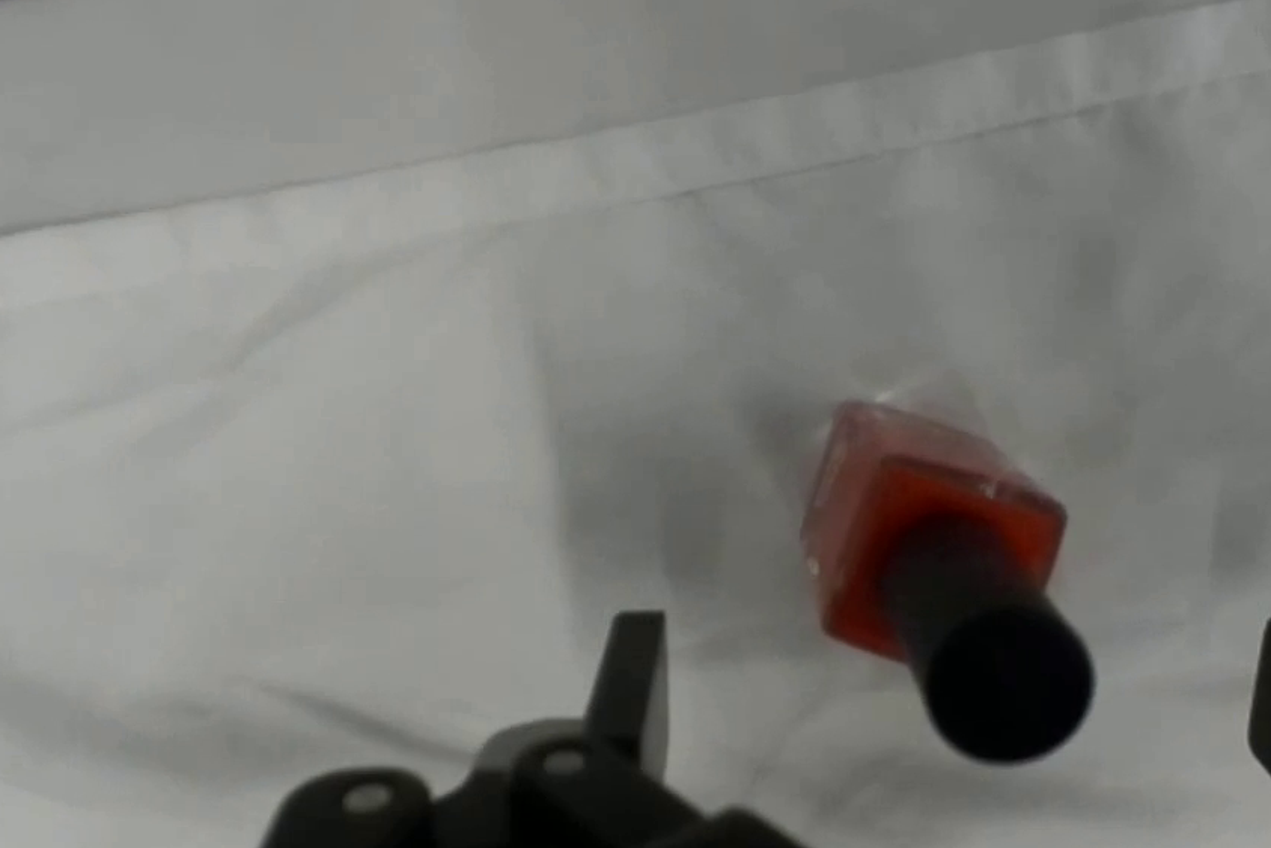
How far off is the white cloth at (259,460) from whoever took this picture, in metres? About 0.183 metres.
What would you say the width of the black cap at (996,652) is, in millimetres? About 16 millimetres.
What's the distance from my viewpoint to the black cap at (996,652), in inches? About 4.3 inches.
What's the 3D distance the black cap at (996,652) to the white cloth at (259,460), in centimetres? About 13.1 centimetres.
